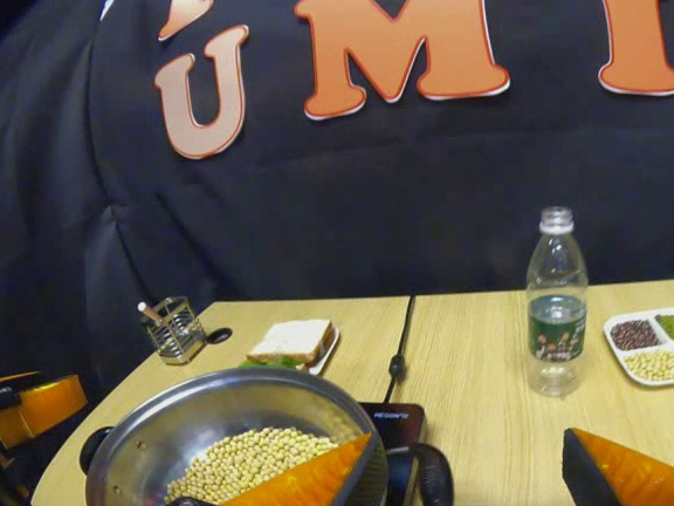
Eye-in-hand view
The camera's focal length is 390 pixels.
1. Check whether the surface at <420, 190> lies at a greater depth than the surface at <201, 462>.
Yes.
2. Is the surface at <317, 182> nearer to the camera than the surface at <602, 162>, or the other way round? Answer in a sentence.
In the depth comparison of the surface at <602, 162> and the surface at <317, 182>, the closer one is the surface at <602, 162>.
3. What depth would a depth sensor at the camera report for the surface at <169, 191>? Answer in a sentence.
The distance from the camera to the surface at <169, 191> is 86.0 centimetres.
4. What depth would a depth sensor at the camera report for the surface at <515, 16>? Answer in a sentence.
Relative to the camera, the surface at <515, 16> sits at a depth of 44.7 centimetres.
